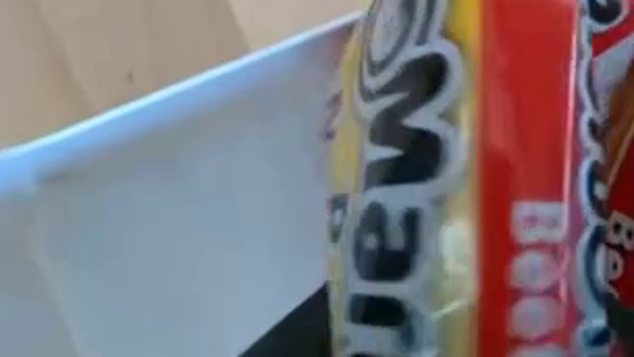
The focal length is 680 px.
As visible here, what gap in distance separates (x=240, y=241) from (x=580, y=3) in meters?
0.132

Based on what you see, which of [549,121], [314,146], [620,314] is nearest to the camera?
[549,121]

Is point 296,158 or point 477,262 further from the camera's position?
point 296,158

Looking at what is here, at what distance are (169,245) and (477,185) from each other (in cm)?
13.4

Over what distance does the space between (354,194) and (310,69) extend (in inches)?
4.22

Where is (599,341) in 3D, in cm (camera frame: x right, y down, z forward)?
(3.0, 1.7, 6.9)

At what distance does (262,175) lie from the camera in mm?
182

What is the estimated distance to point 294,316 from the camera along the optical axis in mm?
91

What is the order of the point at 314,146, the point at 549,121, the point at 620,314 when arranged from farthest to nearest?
1. the point at 314,146
2. the point at 620,314
3. the point at 549,121

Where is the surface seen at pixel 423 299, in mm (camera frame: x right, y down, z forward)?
(11, 12, 66)

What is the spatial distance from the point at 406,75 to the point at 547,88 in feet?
0.047

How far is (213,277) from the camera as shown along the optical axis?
187 millimetres

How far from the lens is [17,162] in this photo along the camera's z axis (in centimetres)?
18.5

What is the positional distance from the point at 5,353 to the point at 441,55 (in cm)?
16.9

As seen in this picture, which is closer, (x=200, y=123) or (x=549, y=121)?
(x=549, y=121)

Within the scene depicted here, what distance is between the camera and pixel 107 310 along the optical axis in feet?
0.623

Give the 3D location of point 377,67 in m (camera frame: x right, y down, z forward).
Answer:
(0.007, -0.012, 0.075)

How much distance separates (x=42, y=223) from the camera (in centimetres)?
18.9

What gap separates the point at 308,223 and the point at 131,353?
62 mm

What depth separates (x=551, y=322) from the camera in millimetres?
65

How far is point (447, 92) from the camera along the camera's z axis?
67 millimetres

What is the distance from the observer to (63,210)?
188mm

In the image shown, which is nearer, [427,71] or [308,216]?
[427,71]
